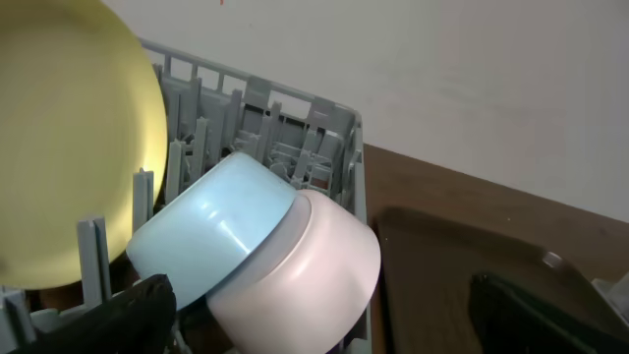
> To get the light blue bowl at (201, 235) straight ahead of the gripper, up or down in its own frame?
down
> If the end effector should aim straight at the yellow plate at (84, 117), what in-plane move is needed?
left 0.173 meters, then up 0.009 meters
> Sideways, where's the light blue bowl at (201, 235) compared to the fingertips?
left 0.062 meters
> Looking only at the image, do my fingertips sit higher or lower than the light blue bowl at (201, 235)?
lower
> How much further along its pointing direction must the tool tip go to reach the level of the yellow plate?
0.161 meters
